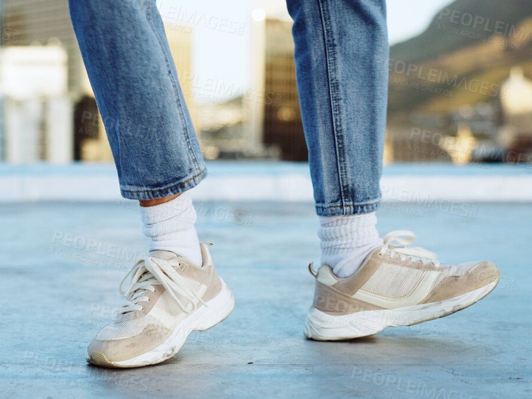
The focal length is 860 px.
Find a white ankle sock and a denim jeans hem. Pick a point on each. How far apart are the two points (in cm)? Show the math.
White ankle sock: pixel (172, 228), depth: about 117.5 cm
Denim jeans hem: pixel (165, 189), depth: about 112.8 cm
Gap in the image plane: about 5.2 cm
Depth gap = 117.5 - 112.8 = 4.7 cm
Straight-line distance = sqrt(gap in the image plane^2 + depth gap^2) = sqrt(5.2^2 + 4.7^2) = 7.0 cm
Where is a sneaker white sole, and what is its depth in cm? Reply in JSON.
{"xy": [385, 316], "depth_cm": 121.9}
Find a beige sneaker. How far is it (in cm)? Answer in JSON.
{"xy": [395, 291], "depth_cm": 121.4}
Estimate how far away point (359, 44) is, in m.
1.192
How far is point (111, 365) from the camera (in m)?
1.065
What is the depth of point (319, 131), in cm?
120.1
